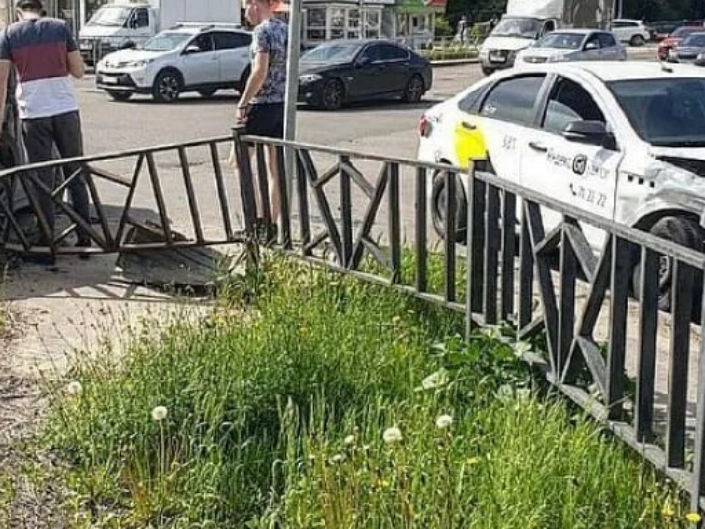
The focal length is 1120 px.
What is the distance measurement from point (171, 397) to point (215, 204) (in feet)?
21.5

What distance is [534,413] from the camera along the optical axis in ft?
13.5

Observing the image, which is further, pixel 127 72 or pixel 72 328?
pixel 127 72

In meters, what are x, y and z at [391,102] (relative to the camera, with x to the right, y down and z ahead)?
(0.85, -3.50, 24.09)

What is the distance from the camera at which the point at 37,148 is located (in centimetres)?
834

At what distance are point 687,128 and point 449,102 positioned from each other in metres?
2.77

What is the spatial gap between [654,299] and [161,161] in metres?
10.2

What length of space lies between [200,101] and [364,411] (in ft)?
65.2

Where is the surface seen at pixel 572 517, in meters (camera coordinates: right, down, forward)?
(0.64, 0.73, 3.39)

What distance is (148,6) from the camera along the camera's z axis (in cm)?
3152

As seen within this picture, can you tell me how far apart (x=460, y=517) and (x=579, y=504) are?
1.19 ft

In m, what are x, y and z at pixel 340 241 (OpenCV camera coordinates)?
(-0.07, -0.13, 6.50)

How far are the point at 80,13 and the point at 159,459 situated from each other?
1383 inches

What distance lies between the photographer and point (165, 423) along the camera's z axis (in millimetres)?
4102

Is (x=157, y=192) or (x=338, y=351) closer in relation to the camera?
(x=338, y=351)

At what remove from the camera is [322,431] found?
404 centimetres

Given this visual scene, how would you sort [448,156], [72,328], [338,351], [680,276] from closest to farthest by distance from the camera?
[680,276], [338,351], [72,328], [448,156]

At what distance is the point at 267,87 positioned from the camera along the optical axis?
8078 millimetres

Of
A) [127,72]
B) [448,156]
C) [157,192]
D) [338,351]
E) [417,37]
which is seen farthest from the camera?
[417,37]

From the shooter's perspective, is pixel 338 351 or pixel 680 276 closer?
pixel 680 276

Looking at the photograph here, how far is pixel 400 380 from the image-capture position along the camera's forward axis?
4.66 m

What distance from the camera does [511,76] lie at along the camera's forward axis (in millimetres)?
8716

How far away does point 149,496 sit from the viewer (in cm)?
385
